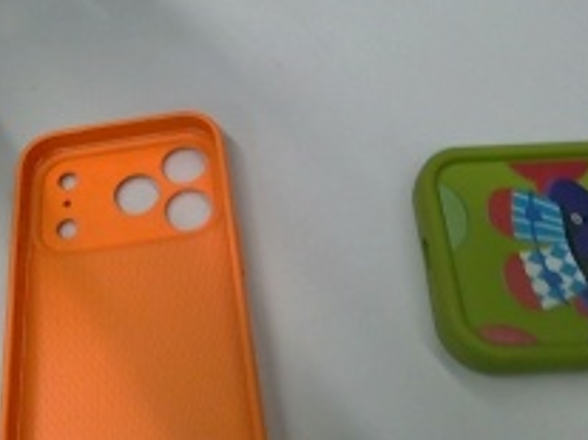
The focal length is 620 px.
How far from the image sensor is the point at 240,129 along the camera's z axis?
0.237 meters

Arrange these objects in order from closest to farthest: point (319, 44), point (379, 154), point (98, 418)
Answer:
point (98, 418) < point (379, 154) < point (319, 44)

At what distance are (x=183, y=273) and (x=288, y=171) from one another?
0.178 ft

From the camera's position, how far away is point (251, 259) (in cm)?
21.0

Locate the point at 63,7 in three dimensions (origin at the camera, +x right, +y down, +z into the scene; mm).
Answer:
(-108, -100, 274)

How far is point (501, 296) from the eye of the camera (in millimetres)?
193

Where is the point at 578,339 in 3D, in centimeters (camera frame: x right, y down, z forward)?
(8.0, 3.3, 18.7)

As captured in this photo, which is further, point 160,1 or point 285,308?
point 160,1

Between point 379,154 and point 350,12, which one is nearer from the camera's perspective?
point 379,154

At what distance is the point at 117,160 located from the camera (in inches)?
8.99

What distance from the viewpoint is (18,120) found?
0.241m

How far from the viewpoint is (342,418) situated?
0.607 feet

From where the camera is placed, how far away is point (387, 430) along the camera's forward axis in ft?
0.602

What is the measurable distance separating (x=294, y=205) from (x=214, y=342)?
0.184 feet

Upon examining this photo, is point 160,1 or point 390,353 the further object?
point 160,1

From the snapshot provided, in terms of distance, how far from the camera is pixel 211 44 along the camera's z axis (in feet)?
0.857

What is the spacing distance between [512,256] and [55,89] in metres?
0.187

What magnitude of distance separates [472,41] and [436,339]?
130mm

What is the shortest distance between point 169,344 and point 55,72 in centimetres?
13.4

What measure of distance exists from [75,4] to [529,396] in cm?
24.3

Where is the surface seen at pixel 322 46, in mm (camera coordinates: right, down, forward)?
(12, -73, 259)

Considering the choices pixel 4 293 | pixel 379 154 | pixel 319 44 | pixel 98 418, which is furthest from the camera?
pixel 319 44

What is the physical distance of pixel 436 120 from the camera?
0.782 ft
